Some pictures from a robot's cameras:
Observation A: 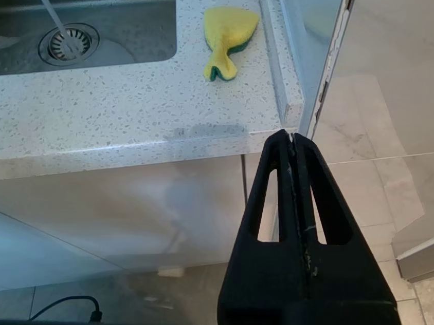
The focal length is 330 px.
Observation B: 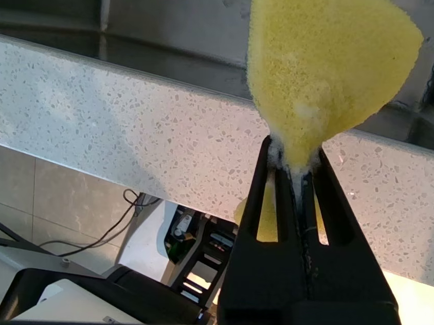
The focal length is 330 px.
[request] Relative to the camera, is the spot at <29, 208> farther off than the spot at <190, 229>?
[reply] Yes
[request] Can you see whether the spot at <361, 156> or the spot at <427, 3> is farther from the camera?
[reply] spot at <427, 3>
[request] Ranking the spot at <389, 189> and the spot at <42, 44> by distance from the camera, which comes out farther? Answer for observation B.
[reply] spot at <42, 44>
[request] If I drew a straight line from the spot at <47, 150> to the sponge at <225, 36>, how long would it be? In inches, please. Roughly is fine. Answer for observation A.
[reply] 8
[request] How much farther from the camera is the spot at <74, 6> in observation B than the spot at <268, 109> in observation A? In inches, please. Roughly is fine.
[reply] 5
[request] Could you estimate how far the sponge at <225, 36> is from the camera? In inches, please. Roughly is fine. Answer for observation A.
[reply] 14
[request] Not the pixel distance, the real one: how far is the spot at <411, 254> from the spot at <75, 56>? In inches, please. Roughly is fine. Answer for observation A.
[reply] 38
